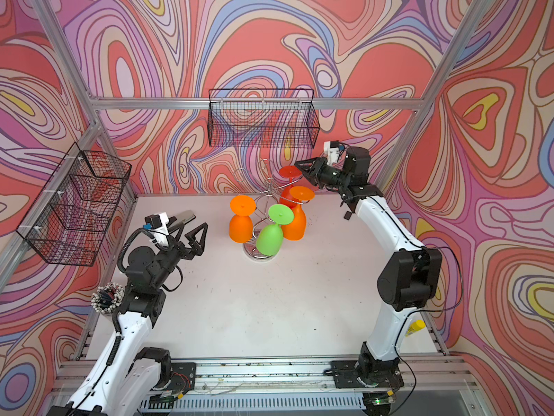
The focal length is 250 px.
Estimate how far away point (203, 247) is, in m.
0.674
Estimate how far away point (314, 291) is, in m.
0.922
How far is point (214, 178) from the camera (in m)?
1.211
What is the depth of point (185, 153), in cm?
111.3
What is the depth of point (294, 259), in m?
1.008
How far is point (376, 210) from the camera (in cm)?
61.0
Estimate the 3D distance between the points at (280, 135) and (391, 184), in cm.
57.1
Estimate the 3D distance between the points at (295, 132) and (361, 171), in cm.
44.5
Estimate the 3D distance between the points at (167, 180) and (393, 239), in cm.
98.3
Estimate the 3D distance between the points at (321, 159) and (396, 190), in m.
0.579
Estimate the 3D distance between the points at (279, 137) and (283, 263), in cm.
52.3
